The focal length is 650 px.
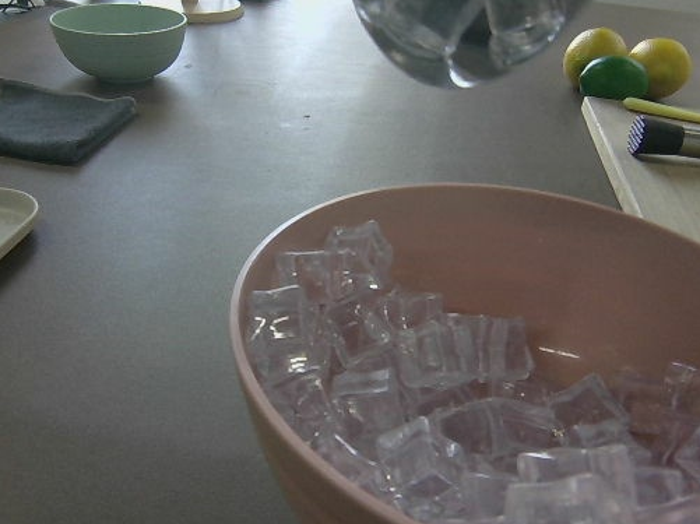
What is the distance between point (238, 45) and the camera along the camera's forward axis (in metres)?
0.81

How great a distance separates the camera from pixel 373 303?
270 millimetres

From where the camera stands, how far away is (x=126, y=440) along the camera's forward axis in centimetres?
27.6

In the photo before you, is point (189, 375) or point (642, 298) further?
point (189, 375)

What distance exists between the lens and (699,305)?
0.866 feet

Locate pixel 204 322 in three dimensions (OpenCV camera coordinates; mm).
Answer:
(-79, 33, 348)

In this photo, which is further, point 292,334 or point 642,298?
point 642,298

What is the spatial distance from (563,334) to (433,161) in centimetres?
28.4

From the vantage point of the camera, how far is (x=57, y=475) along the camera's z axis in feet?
0.84

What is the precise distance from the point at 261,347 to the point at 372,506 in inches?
3.23

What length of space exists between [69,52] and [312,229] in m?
0.49

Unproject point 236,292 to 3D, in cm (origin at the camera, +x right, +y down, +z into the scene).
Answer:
(-3.6, 1.0, 20.8)

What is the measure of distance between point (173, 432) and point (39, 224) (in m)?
0.21

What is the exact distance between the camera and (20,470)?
0.26 meters

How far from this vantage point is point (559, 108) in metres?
0.70

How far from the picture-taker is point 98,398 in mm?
295

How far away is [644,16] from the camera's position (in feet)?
3.84

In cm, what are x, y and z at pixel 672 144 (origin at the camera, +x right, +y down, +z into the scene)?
(26.3, -9.6, 54.2)

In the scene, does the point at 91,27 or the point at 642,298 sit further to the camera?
the point at 91,27

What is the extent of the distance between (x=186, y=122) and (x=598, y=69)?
0.42 metres

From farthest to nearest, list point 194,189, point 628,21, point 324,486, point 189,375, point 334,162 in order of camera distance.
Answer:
point 628,21 → point 334,162 → point 194,189 → point 189,375 → point 324,486

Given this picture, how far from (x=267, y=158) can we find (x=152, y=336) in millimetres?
235

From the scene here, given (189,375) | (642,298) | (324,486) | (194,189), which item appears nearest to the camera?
(324,486)
